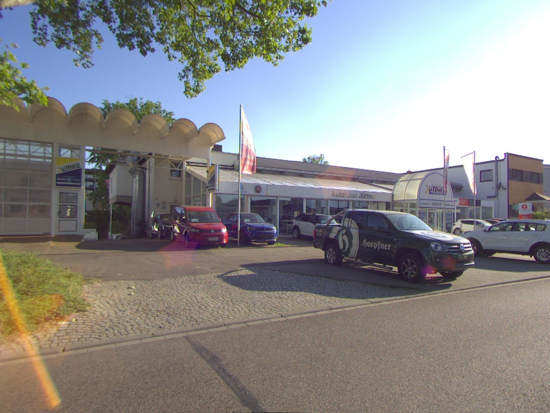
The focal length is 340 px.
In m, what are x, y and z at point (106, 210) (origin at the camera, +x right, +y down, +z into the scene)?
(-27.18, 0.62, 54.38)

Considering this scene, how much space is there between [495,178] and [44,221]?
42.9 metres

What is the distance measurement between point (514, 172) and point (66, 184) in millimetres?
44702

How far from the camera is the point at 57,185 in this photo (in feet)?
52.8

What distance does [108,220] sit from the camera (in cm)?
5108

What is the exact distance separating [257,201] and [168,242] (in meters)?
18.1

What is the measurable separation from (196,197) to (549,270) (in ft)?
71.7

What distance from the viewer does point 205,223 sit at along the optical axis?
14714 millimetres

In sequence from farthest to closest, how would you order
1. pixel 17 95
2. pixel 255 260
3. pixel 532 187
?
pixel 532 187, pixel 255 260, pixel 17 95

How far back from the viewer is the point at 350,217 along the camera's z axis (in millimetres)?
10700

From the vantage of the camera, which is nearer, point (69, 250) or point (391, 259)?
point (391, 259)

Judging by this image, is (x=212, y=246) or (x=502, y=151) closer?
(x=212, y=246)

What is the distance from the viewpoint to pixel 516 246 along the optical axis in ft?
45.3

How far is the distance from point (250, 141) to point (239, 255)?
7021 mm

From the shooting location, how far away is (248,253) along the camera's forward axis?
12.6 metres

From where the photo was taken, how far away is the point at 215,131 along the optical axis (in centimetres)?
1900

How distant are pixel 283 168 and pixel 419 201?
442 inches

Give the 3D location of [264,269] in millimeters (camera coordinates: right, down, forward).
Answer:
(-301, 1705, 9508)

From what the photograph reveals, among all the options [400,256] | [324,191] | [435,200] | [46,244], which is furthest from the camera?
[435,200]

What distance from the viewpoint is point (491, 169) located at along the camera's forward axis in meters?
39.2

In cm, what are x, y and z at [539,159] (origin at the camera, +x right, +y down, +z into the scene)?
(3273, -559, 4207)

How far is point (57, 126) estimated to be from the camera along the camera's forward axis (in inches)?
634

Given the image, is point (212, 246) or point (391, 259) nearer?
point (391, 259)
